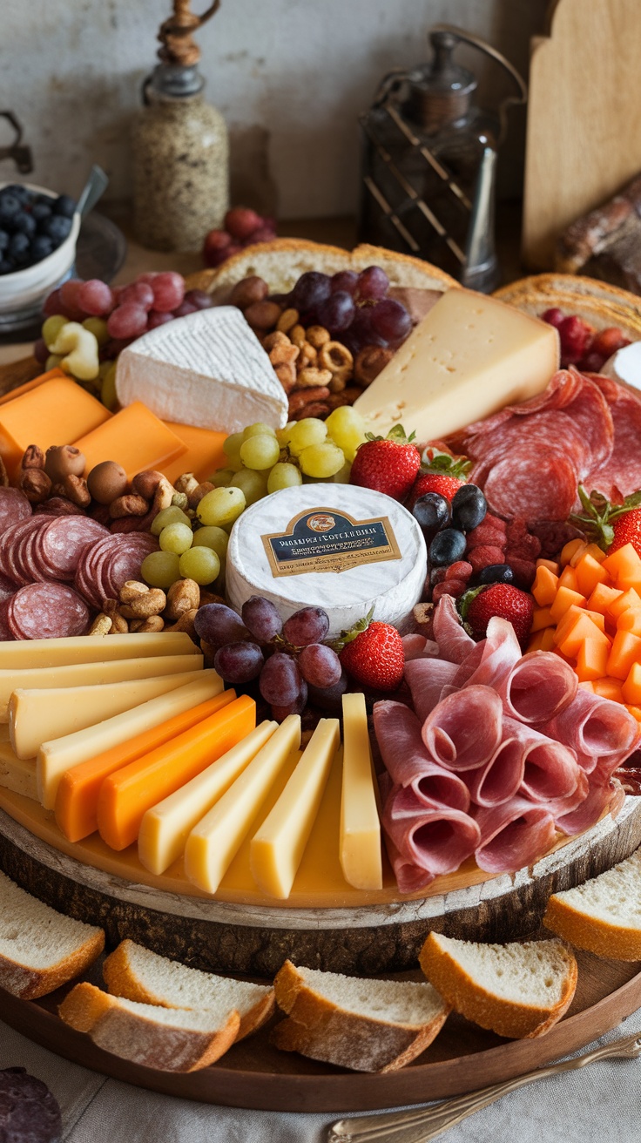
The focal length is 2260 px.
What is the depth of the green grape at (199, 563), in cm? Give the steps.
Opposite edges: (178, 565), (220, 565)
Physical span ≈ 2.3 cm
Apparent span = 220 - 178 = 42 px
Distance from the camera = focal length × physical span / apparent span = 2260 × 2.3 / 42 = 123.8 cm
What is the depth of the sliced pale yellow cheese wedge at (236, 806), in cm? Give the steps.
Opposite edges: (290, 716), (194, 884)
Physical span ≈ 9.5 cm
Apparent span = √((290 - 194)² + (884 - 716)²) = 193 px
Distance from the camera = focal length × physical span / apparent span = 2260 × 9.5 / 193 = 111.2 cm
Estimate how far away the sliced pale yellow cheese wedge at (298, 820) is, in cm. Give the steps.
Opposite edges: (324, 718), (264, 892)
Physical span ≈ 9.0 cm
Apparent span = √((324 - 264)² + (892 - 718)²) = 184 px
Distance from the camera = focal length × physical span / apparent span = 2260 × 9.0 / 184 = 110.5 cm
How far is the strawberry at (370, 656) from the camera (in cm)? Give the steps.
Opposite edges: (371, 611), (371, 687)
Physical span ≈ 4.0 cm
Apparent span = 687 - 611 = 76 px
Distance from the camera = focal length × physical span / apparent span = 2260 × 4.0 / 76 = 118.9 cm
